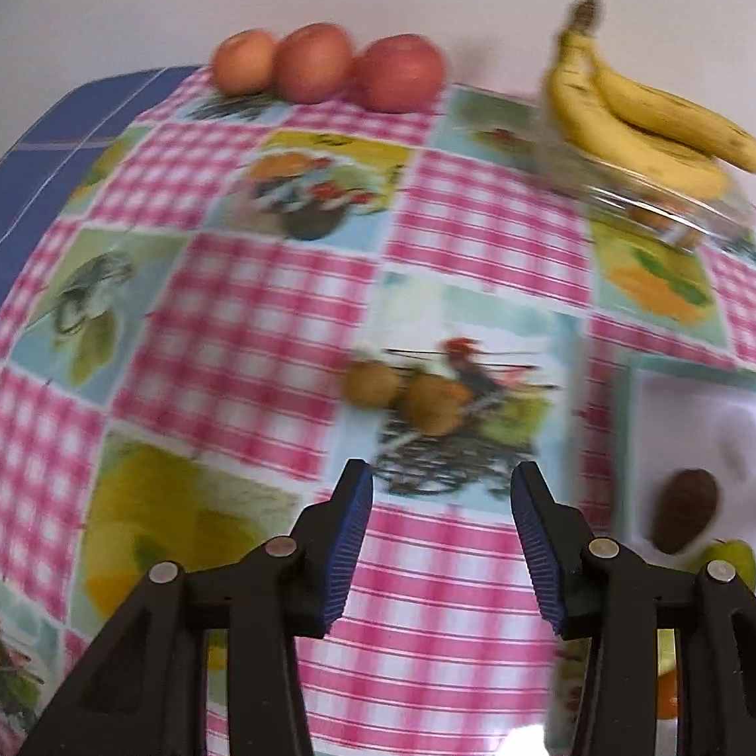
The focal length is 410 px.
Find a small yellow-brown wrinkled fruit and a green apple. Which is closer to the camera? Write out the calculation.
Small yellow-brown wrinkled fruit: at (370, 382), depth ≈ 17.9 cm
Green apple: at (733, 552), depth ≈ 14.6 cm
Depths: 14.6 < 17.9
Closer: green apple
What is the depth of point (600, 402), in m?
0.21
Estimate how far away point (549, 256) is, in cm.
24.2
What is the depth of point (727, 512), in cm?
18.7
